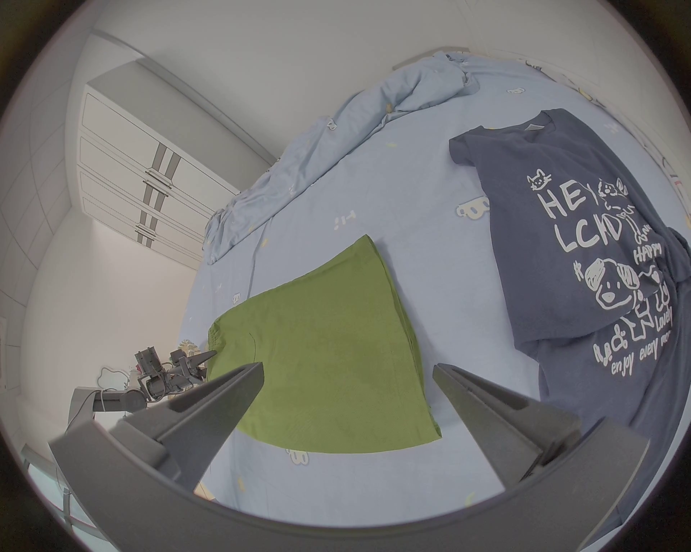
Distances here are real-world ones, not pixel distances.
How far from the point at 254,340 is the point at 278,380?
4.87 inches

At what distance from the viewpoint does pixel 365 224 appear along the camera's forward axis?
1.035 ft

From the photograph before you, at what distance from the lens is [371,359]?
196 millimetres

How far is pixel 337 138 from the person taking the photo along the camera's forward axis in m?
0.46

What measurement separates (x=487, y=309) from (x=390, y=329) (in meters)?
0.11

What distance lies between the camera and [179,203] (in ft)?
3.60

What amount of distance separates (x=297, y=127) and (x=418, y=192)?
144.4 centimetres

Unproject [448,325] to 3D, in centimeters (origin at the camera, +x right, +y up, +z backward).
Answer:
(11.2, -5.2, -18.2)

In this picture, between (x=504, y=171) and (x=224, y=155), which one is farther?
(x=224, y=155)

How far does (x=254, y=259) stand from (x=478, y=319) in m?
0.56

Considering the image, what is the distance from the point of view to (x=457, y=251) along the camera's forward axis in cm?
20.6

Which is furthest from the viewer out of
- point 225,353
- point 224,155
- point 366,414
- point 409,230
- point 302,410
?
point 224,155

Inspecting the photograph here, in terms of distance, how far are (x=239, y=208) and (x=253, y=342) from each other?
64.0cm

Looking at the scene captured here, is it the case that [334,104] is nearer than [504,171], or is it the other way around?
[504,171]

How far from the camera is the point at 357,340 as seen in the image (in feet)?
0.73

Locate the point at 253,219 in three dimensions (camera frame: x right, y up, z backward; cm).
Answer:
(-35.1, 22.1, -65.3)

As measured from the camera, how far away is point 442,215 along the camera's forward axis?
0.772 ft

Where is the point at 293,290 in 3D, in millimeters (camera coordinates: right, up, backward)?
(-94, -26, -332)

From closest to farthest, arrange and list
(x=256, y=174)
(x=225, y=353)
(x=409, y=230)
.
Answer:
1. (x=409, y=230)
2. (x=225, y=353)
3. (x=256, y=174)

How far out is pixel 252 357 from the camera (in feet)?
1.05

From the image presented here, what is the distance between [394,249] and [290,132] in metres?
1.53

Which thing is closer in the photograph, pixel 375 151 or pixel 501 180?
pixel 501 180

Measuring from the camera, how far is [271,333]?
32.0 cm
